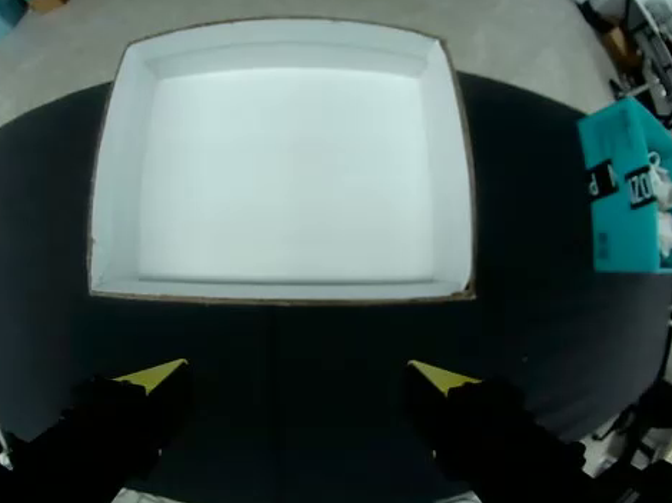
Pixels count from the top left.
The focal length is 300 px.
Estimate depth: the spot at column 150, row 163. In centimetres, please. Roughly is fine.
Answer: It's 32 centimetres away.
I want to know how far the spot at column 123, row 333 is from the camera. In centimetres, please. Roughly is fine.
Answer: Estimated at 32 centimetres.
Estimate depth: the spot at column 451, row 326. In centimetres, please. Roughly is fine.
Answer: The spot at column 451, row 326 sits about 37 centimetres away.
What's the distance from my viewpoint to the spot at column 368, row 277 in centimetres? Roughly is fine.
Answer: 35 centimetres or so.
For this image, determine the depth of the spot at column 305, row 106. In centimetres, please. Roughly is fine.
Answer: About 35 centimetres from the camera.
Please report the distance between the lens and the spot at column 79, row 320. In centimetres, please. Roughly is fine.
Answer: Maybe 31 centimetres.
